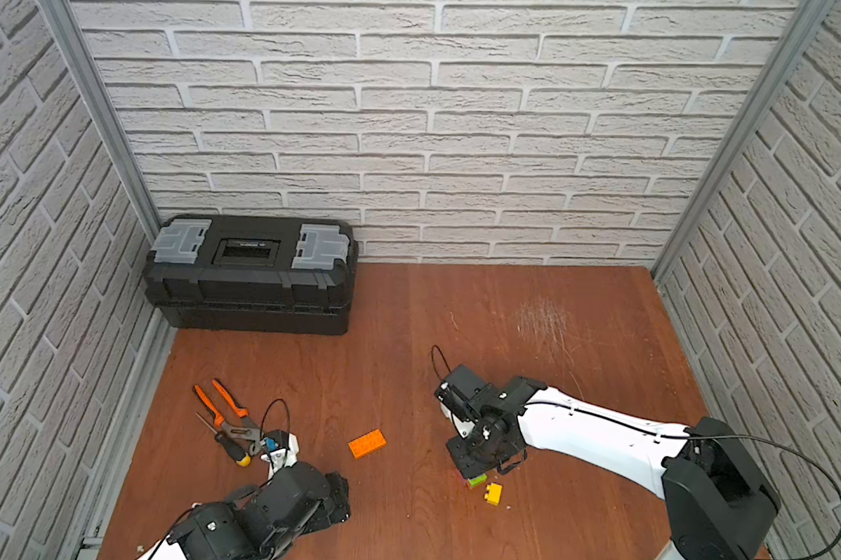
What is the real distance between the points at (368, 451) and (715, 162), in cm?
89.3
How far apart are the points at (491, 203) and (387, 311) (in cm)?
33.2
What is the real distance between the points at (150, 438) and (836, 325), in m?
1.159
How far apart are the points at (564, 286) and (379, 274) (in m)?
0.443
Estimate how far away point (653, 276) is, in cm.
125.1
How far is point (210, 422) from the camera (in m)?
0.966
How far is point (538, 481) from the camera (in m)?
0.911
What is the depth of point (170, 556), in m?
0.524
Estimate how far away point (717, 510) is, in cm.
45.5
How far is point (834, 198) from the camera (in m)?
0.773
